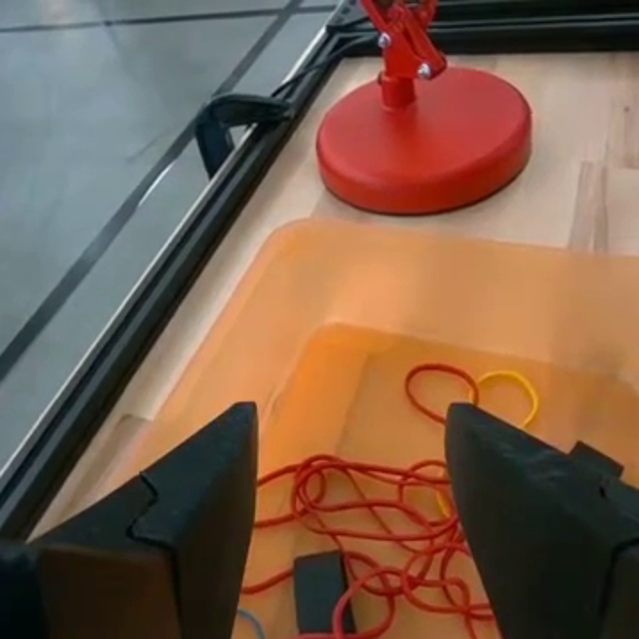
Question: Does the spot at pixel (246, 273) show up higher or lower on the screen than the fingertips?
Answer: In the photo, the spot at pixel (246, 273) appears higher than the fingertips.

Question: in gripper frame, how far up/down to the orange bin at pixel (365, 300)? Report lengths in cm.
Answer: Go 3.7 cm down.

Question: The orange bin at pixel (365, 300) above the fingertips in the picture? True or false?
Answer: True.

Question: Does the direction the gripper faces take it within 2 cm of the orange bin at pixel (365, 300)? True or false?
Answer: False

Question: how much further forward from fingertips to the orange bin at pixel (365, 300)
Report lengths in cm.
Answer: I'd say 20.0 cm.

